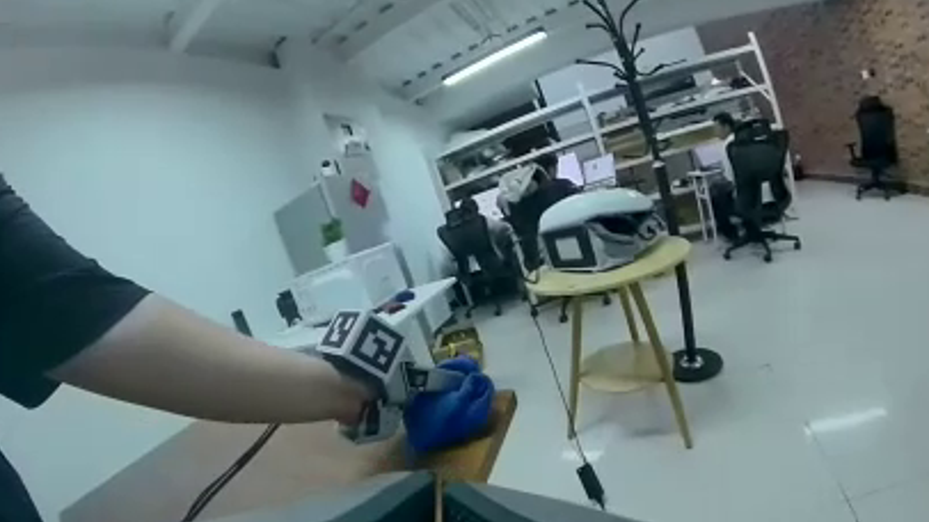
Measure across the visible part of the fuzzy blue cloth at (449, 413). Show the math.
Physical span ≈ 13.2 cm
Endpoints: (420, 452), (480, 374)
Span in pixels = sqrt((480 - 420)^2 + (452 - 374)^2) = 98 px
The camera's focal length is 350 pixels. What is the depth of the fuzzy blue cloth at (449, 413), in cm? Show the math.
Depth = focal length * physical span / span in pixels = 350 * 13.2 / 98 = 47.1 cm
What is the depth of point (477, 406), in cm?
44.4
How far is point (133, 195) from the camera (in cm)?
138.5
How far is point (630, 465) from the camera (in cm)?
113.7
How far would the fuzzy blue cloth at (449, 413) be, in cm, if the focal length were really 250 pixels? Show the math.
Depth = focal length * physical span / span in pixels = 250 * 13.2 / 98 = 33.7 cm
